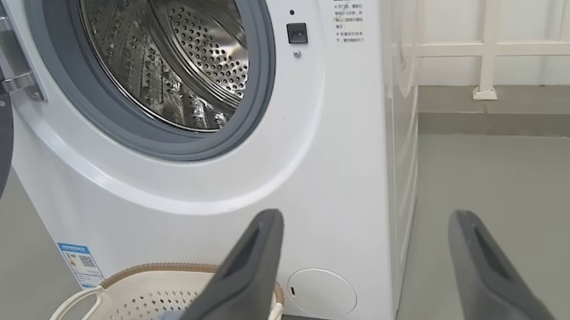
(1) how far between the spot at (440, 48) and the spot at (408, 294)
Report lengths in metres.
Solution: 0.772 m.
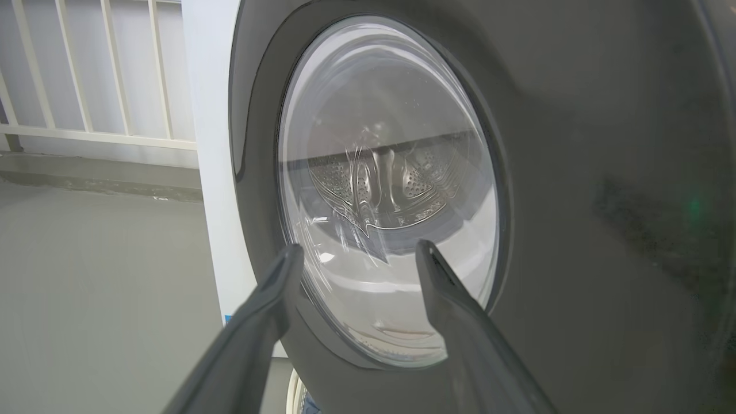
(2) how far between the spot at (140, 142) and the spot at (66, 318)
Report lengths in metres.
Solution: 0.828 m.
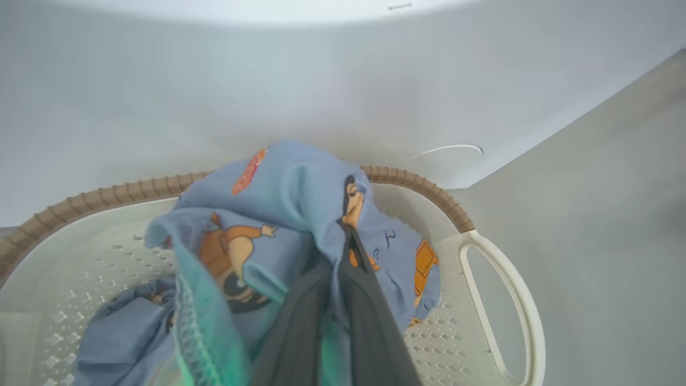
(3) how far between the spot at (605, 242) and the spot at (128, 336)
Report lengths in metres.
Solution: 0.639 m.
